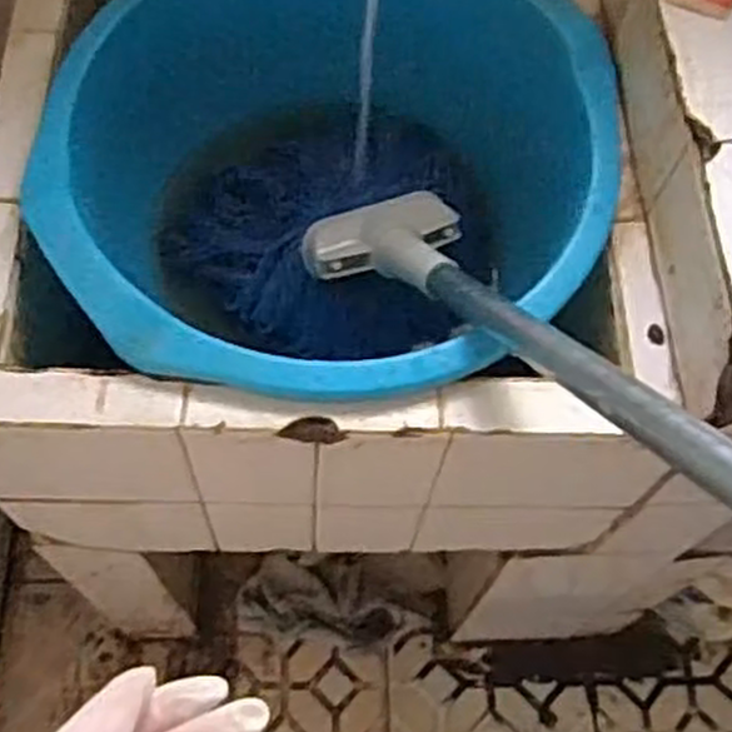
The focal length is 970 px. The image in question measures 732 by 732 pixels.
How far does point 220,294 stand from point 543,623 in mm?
778

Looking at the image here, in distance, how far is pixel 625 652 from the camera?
134.1 cm

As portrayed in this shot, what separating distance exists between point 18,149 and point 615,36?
44.7cm

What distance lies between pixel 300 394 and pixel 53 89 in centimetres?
29.0

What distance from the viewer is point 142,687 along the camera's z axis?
45.6 cm

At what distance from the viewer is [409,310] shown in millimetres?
751

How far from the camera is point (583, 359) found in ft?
1.636

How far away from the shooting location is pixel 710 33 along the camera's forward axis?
0.610 meters

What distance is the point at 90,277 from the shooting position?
591 mm

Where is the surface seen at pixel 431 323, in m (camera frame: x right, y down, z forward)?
(0.050, -0.034, 0.749)

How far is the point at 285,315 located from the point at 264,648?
665mm

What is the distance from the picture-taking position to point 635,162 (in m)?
0.679

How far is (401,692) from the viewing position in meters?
1.293

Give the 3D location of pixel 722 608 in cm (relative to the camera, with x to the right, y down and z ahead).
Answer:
(43.4, 29.0, 124.2)

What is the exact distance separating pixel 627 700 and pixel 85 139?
1029 mm

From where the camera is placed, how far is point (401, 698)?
129.0 centimetres

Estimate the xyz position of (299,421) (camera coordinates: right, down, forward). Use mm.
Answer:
(-40, 31, 594)

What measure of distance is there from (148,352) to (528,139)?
0.329 meters
